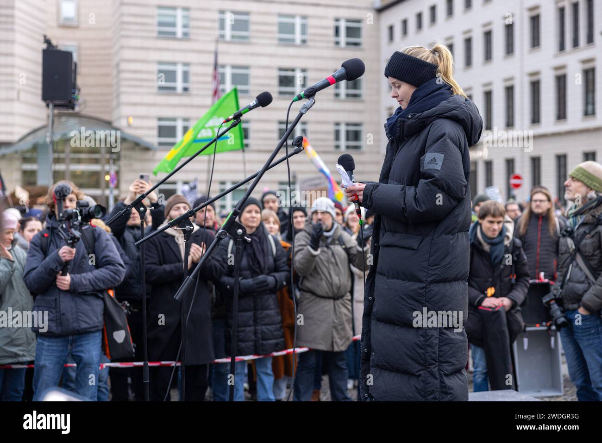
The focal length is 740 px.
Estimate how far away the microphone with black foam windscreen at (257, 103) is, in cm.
495.3
